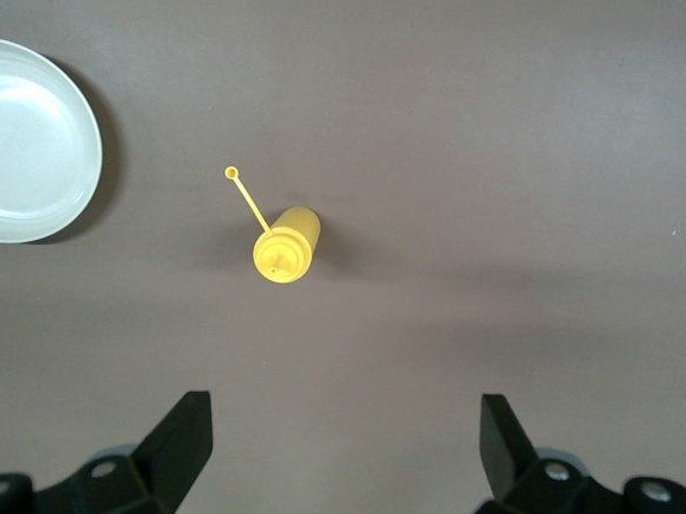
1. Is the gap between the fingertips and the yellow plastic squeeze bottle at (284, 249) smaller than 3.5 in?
No
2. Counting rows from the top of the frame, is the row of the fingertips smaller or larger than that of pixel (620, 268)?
Larger
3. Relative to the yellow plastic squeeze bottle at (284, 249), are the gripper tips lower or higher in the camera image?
Lower
